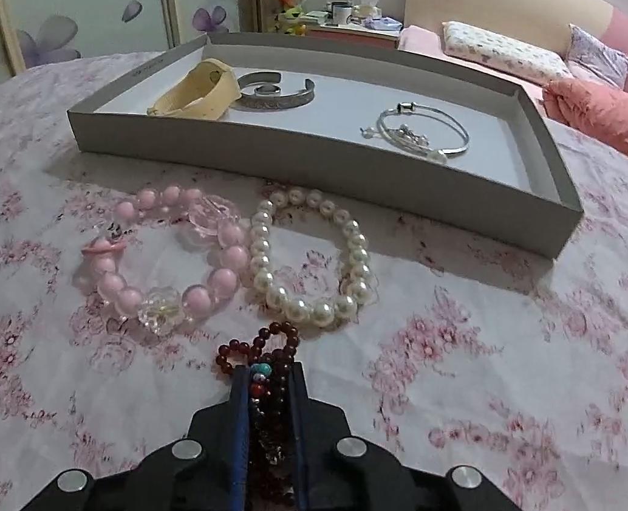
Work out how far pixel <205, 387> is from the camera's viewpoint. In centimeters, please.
about 12.2 centimeters
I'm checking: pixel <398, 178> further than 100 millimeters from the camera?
yes
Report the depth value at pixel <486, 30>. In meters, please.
about 1.590 meters
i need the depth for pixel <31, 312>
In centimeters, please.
about 13.6 centimeters
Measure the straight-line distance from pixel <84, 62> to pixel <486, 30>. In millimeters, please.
about 1960 millimeters
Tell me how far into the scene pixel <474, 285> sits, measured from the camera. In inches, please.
about 6.4 inches
